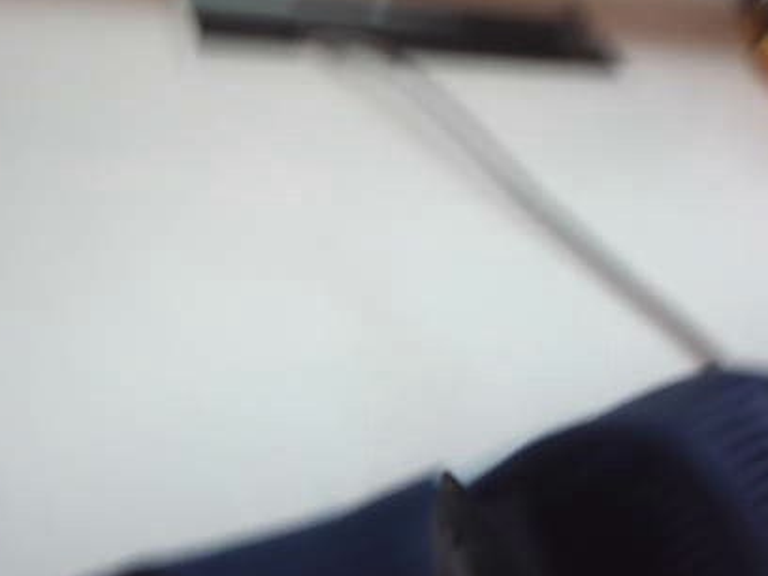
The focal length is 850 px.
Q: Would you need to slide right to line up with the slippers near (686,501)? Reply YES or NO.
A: YES
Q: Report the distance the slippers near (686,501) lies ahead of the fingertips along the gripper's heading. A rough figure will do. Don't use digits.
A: eleven centimetres
